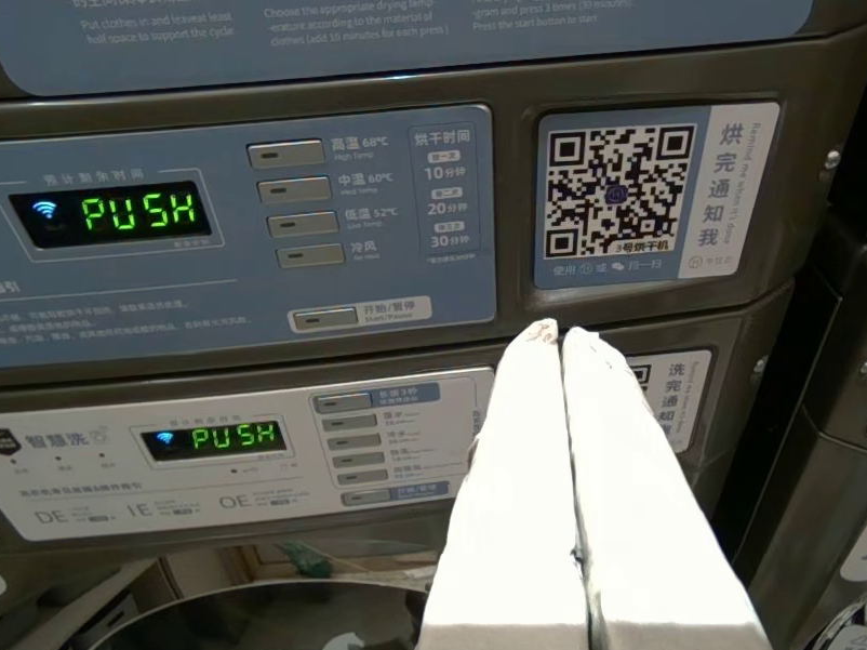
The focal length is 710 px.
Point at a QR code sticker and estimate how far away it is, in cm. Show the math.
Position in the image: (616, 166)
Edge pixels: (545, 194), (685, 189)
Span in pixels = sqrt((685 - 545)^2 + (194 - 189)^2) = 140 px
Real span ≈ 6.4 cm
Distance = focal length * real span / span in pixels = 710 * 6.4 / 140 = 32.5 cm
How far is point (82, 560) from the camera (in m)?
0.453
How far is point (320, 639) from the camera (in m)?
0.603
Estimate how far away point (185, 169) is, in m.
0.273
